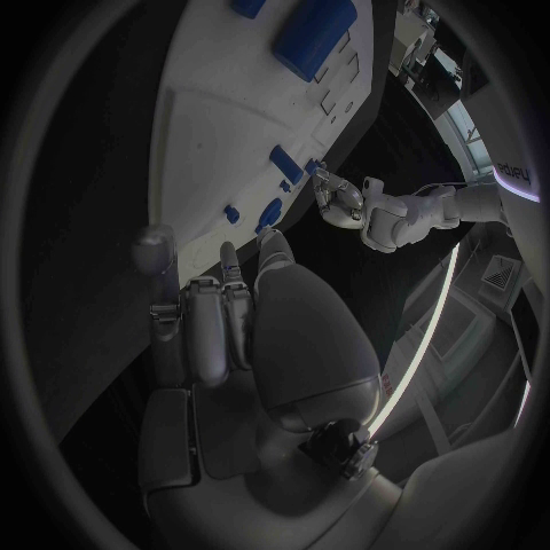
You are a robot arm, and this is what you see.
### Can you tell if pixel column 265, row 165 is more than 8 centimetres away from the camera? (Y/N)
Y.

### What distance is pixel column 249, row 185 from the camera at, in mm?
~168 millimetres.

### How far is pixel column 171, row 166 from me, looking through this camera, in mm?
~77 millimetres.

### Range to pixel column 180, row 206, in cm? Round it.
~11 centimetres.

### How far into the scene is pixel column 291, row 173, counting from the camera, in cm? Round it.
~15 centimetres.

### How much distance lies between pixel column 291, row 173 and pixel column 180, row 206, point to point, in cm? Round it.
~11 centimetres.

